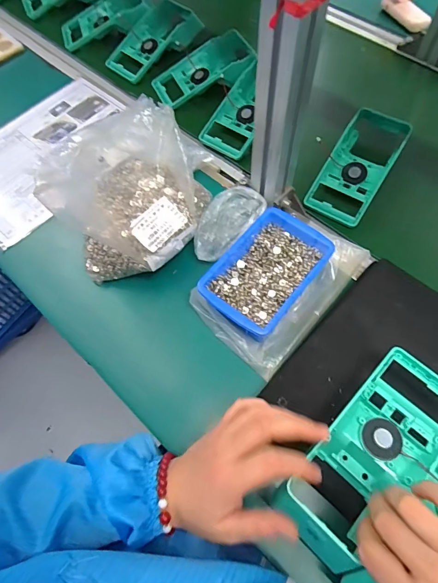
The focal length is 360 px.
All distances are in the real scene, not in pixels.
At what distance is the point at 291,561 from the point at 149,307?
339mm

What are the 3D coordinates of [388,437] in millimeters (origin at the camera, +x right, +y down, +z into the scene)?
(150, 129, 321)

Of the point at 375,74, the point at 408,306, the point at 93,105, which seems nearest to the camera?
the point at 408,306

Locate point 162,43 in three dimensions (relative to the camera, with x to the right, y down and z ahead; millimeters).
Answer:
(-101, -445, 652)

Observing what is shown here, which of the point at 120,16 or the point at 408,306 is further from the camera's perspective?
the point at 120,16

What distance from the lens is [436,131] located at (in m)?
0.666

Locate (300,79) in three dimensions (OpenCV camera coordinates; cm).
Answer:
(7.5, -19.6, 33.7)

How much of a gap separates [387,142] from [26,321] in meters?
1.084

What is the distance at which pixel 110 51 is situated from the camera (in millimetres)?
685

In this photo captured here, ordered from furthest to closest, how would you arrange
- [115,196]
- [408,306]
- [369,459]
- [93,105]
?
[93,105], [115,196], [408,306], [369,459]

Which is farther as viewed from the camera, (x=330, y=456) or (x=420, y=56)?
(x=420, y=56)

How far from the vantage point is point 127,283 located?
0.493 meters

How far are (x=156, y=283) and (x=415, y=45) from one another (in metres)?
0.619

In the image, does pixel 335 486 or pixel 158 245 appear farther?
pixel 158 245

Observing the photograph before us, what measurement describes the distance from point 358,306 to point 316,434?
178 mm

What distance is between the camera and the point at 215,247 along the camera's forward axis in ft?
1.514

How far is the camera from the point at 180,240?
1.434 ft

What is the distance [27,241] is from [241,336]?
330mm

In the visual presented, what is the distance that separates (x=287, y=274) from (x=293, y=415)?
0.591 feet

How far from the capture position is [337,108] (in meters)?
0.724

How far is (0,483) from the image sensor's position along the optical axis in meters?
0.319

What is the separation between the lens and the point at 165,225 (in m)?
0.427

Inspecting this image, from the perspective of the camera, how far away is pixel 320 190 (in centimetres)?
53.0
